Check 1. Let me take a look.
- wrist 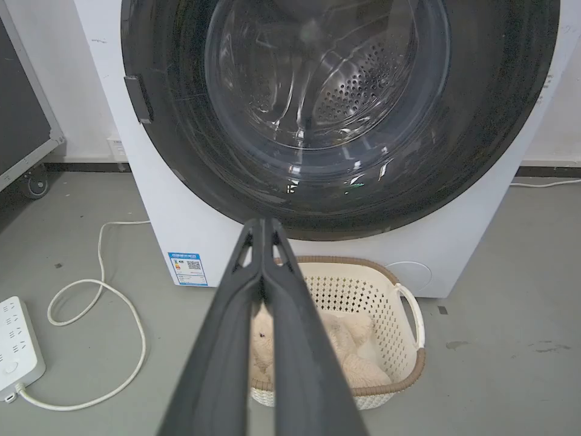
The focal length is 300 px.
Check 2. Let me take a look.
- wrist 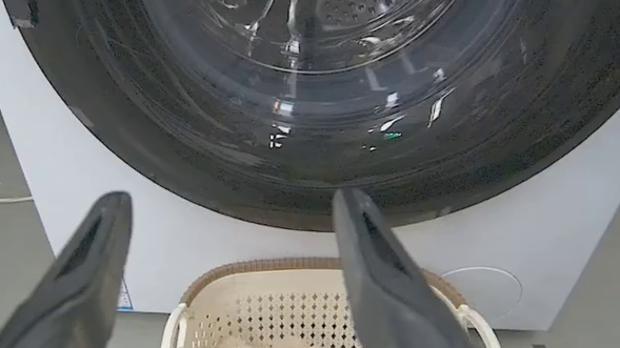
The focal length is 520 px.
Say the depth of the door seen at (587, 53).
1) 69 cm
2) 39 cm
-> 2
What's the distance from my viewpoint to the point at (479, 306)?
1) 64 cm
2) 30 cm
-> 1
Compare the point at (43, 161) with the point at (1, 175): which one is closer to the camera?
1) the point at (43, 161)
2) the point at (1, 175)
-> 1
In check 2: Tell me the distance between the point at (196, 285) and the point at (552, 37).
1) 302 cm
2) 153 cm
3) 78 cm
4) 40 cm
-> 4
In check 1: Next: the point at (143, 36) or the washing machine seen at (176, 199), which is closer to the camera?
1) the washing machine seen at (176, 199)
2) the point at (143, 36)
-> 2
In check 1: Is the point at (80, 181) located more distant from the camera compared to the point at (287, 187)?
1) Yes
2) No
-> 1
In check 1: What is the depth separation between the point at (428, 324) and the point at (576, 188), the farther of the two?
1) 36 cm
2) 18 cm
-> 1
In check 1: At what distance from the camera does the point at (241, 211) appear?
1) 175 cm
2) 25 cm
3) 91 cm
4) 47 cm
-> 4
